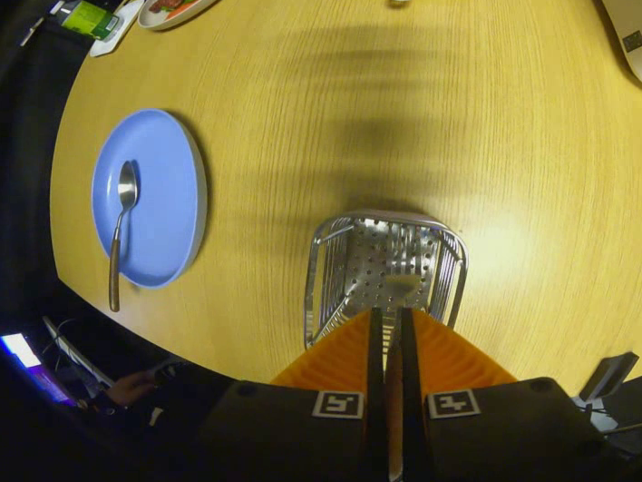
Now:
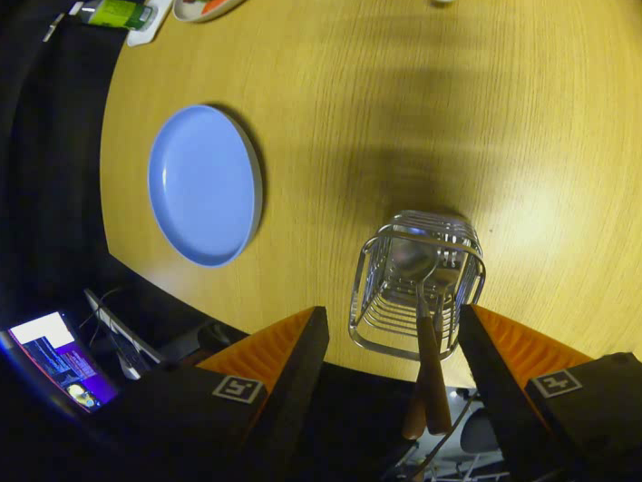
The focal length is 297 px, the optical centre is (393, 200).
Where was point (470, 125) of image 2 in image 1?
[428, 120]
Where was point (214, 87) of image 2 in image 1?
[167, 92]
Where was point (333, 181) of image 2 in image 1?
[282, 185]
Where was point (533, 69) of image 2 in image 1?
[490, 64]
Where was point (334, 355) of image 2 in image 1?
hidden
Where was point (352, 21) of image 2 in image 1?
[309, 25]
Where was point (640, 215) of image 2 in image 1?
[615, 203]
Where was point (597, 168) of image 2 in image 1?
[564, 157]
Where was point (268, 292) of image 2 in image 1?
[216, 319]
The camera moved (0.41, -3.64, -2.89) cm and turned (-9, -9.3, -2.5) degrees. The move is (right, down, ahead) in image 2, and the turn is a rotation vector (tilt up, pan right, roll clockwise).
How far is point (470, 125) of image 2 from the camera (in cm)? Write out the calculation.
Same point in image 1: (428, 120)
Lens distortion: too large to triangulate
Depth by eye ≈ 24.5 cm
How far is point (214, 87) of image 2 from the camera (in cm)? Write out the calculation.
Same point in image 1: (167, 92)
Lens distortion: too large to triangulate
Depth by eye ≈ 29.7 cm
